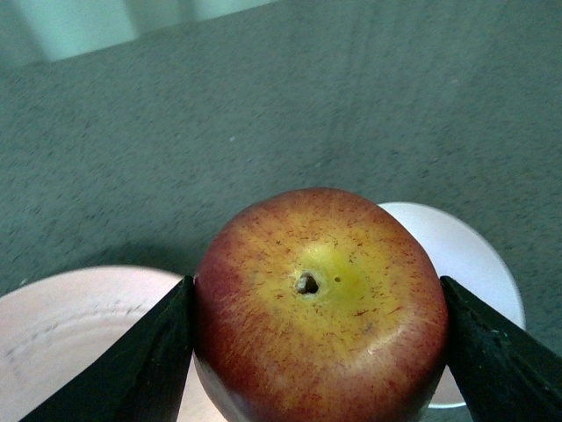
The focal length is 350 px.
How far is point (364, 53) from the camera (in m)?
0.41
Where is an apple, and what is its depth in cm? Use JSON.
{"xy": [322, 316], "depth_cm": 8.0}
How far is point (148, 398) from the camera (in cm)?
7.3
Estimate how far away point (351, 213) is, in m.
0.10
